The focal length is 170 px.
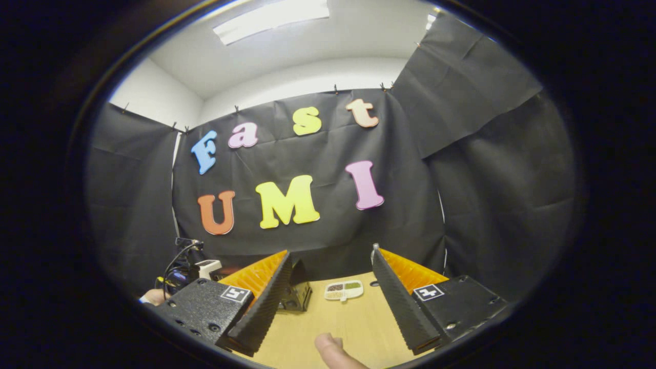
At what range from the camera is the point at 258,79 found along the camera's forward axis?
1.649 m

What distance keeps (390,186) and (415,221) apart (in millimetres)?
293

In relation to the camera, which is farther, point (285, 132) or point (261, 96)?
point (261, 96)

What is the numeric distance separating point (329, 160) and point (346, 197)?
0.905 feet

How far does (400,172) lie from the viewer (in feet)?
3.165

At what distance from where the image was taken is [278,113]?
1117mm

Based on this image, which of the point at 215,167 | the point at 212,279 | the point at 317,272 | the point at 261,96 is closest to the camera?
the point at 212,279

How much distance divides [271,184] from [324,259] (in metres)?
0.592

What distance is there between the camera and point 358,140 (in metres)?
1.023

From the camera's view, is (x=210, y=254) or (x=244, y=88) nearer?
(x=210, y=254)

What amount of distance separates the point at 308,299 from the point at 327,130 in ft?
3.565

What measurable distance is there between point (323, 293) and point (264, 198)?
694mm

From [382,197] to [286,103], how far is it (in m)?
1.076

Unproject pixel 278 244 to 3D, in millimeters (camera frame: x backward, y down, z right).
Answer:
(-885, 372, -300)

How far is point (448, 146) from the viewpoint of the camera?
2.319 ft

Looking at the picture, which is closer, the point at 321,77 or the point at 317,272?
the point at 317,272

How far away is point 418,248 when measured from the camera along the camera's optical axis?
839 mm

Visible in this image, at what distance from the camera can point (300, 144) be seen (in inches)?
40.73

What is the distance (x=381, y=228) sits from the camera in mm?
896

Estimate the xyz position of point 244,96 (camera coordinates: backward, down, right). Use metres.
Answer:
(-1.559, -1.303, -1.058)

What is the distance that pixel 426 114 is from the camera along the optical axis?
79.5 centimetres

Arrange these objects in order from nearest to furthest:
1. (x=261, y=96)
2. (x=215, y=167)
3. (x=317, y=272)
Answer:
(x=317, y=272) → (x=215, y=167) → (x=261, y=96)

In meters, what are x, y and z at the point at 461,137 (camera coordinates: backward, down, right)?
(-0.575, -0.279, 0.644)
